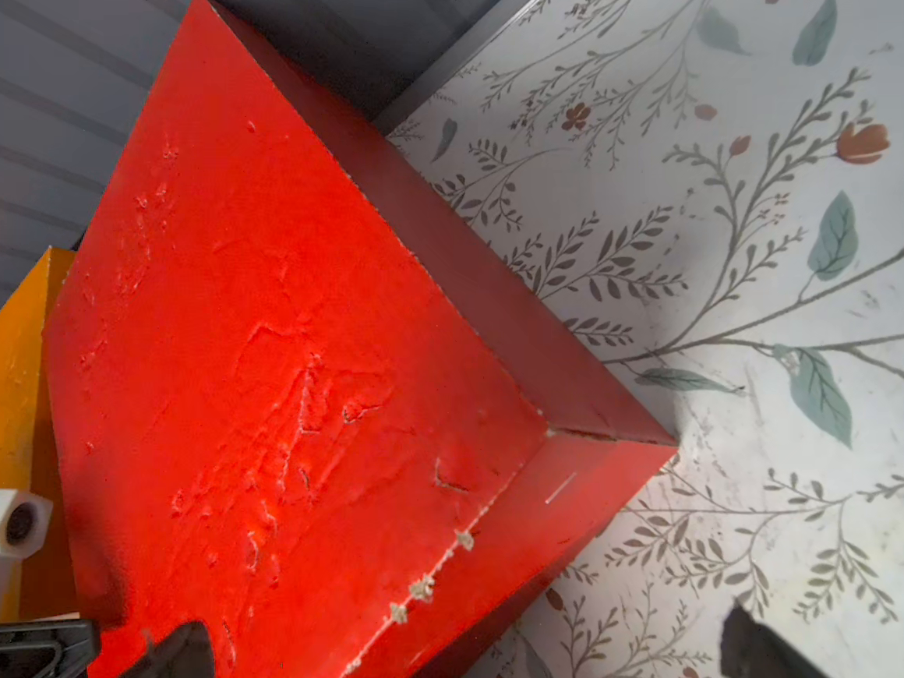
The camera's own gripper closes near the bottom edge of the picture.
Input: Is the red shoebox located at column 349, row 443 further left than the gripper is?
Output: Yes.
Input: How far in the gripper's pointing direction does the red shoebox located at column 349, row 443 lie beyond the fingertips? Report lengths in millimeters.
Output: 71
